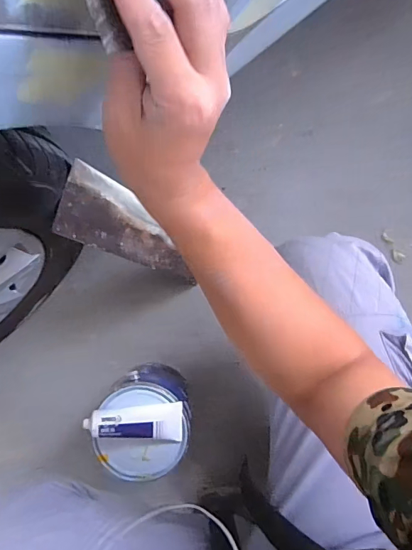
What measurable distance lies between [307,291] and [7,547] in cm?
49.4

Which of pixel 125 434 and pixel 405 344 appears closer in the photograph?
pixel 405 344

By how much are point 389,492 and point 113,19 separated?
1.044 feet

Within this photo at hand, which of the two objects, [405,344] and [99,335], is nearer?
[405,344]

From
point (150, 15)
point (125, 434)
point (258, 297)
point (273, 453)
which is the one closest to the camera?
point (150, 15)

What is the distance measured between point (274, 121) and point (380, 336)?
48.0 centimetres

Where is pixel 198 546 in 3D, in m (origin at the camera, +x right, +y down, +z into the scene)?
(-0.009, 0.320, 0.491)

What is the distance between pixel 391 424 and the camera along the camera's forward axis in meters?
0.28

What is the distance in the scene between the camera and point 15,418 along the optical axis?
80.7 centimetres

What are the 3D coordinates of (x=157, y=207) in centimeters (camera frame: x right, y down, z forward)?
(-3.3, -4.6, 28.2)

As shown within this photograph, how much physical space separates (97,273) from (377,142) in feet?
1.84

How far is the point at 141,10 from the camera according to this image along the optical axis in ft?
0.65

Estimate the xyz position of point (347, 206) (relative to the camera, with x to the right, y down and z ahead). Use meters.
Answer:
(0.261, -0.126, 0.765)

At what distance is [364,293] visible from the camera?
49.3cm

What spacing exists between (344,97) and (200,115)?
24.89 inches

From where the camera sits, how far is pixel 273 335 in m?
0.33

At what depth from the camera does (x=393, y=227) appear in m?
0.78

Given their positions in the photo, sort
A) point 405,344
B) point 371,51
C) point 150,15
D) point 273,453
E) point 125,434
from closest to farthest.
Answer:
point 150,15 → point 405,344 → point 273,453 → point 125,434 → point 371,51

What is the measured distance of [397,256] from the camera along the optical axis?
776mm

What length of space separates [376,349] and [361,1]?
0.65 m

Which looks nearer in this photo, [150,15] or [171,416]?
[150,15]

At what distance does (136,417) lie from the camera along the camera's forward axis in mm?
606

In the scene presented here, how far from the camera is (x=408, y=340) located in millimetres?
467
